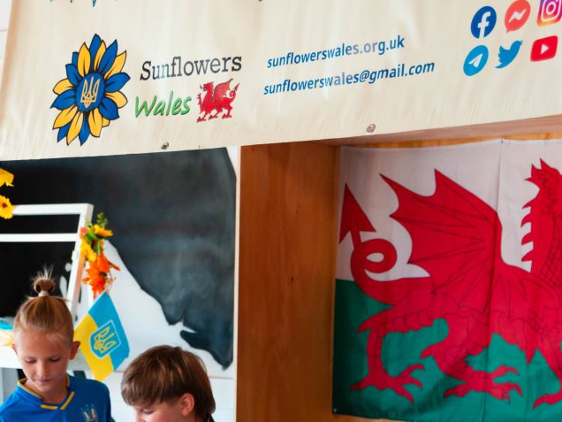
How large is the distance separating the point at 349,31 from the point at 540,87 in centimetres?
51

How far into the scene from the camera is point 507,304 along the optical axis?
12.4 feet

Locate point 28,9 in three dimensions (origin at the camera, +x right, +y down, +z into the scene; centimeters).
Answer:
(-71, -57, 338)

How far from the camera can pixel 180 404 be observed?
2.84 metres

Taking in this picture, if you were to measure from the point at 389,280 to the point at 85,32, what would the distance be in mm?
1352

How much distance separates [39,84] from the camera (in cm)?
333

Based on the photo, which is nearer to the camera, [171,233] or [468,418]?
[468,418]

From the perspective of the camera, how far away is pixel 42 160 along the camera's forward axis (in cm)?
502

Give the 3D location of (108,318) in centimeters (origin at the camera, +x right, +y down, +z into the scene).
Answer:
(-65, 40, 447)

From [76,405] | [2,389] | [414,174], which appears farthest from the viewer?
[2,389]

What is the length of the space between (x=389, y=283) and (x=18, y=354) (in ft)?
4.27

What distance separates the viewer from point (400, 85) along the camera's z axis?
2.69m

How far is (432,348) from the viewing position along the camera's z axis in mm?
3893

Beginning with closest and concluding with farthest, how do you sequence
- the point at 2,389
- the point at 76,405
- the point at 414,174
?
1. the point at 76,405
2. the point at 414,174
3. the point at 2,389

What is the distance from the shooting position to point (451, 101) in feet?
8.57

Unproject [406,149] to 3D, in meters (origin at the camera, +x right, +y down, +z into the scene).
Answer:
(0.41, -0.20, 4.00)

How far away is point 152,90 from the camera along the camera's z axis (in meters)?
3.11

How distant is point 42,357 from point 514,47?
4.97ft

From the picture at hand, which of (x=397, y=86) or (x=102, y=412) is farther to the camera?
(x=102, y=412)

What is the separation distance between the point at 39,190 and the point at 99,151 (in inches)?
74.8

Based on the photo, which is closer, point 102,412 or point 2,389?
point 102,412

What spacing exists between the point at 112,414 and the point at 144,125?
6.60ft

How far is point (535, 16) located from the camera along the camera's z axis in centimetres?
252
